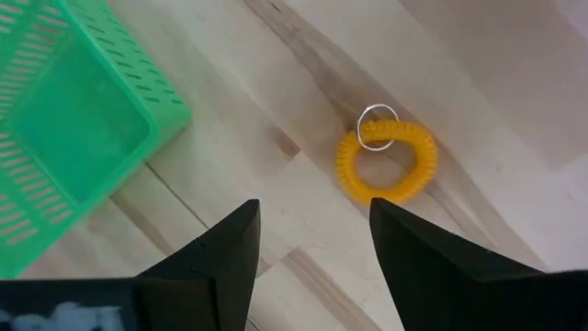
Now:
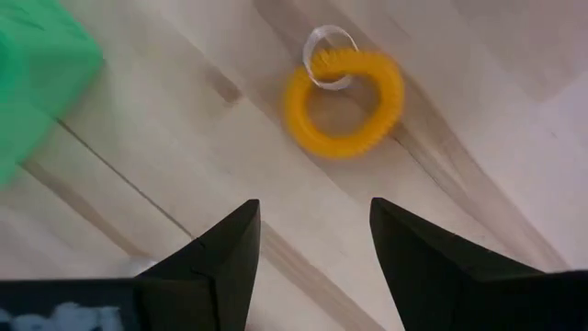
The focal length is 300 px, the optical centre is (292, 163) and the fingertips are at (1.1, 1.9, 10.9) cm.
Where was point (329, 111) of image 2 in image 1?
[373, 168]
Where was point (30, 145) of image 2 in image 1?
[123, 183]
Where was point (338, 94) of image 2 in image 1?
[382, 155]
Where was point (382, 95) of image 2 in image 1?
[419, 157]
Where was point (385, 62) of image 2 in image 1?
[423, 133]
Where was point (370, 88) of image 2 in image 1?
[410, 152]
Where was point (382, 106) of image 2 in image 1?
[419, 166]
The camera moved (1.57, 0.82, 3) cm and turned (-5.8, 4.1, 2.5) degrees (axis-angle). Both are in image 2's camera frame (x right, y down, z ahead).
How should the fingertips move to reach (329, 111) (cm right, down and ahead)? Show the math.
Match in image 1: (373, 168)
Lens distortion: small
With the camera's turn undone = (373, 168) rotated by (5.8, -4.1, -2.5) degrees = (350, 135)
Disparity in y = 135 - 111 = 24 px
Pixels from centre = 135 - 163 = -28 px
Depth = (focal length * move down - pixels from centre * move ahead) / disparity = (300 * 0.82 - (-28) * 3) / 24 = (246 - (-84)) / 24 = 330 / 24 = 13.8 cm
Right of the camera = (x - centre x) * depth / focal length = (329 - 292) * 13.8 / 300 = 1.7 cm
Down from the camera = (y - centre y) * depth / focal length = (111 - 163) * 13.8 / 300 = -2.4 cm
From the fingertips = (right, down, depth) - fingertips = (1.7, -2.4, 13.8) - (1.1, 1.9, 10.9) = (0.6, -4.3, 2.9) cm
Is that point where the fingertips would close? no
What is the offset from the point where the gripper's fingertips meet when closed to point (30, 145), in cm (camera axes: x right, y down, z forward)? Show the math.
Match in image 1: (123, 183)
Lens distortion: small
With the camera's turn undone = (123, 183) rotated by (5.8, -4.1, -2.5) degrees = (94, 161)
Disparity in x = 94 - 30 = 64 px
Pixels from centre = 94 - 292 = -198 px
Depth = (focal length * move right - pixels from centre * move ahead) / disparity = (300 * 1.57 - (-198) * 3) / 64 = (471 - (-594)) / 64 = 1065 / 64 = 16.6 cm
Right of the camera ≈ -14.7 cm
Down from the camera ≈ -1.0 cm
From the fingertips = (right, down, depth) - fingertips = (-14.7, -1.0, 16.6) - (1.1, 1.9, 10.9) = (-15.8, -2.9, 5.7) cm
Is that point where the fingertips would close? no
